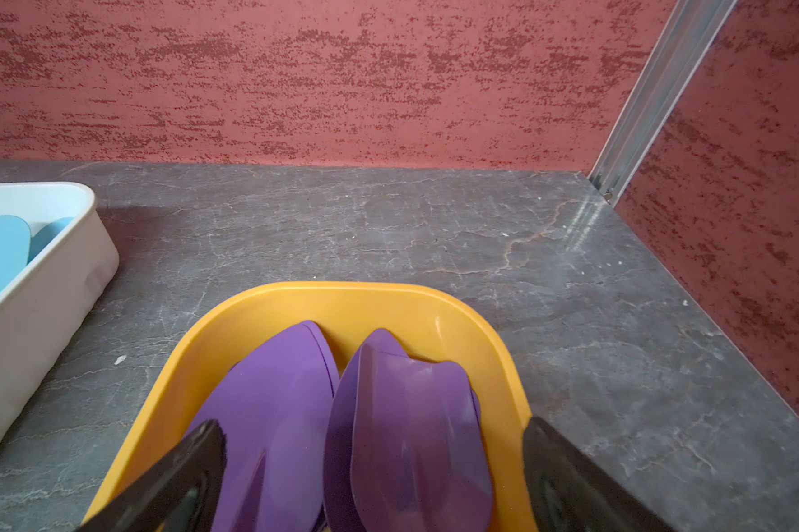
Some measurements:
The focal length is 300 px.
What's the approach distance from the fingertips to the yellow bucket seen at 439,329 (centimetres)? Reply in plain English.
To be level with the yellow bucket seen at 439,329, the gripper must still advance 8 cm.
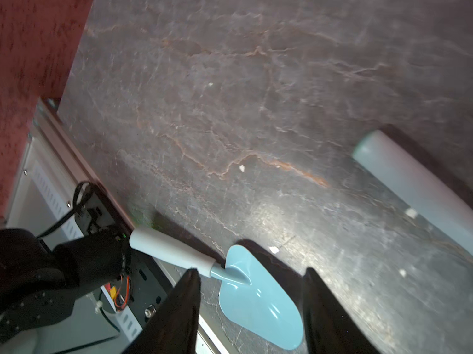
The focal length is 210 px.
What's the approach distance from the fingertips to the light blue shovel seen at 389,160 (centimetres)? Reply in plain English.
To be level with the light blue shovel seen at 389,160, the gripper must still advance 6 cm.
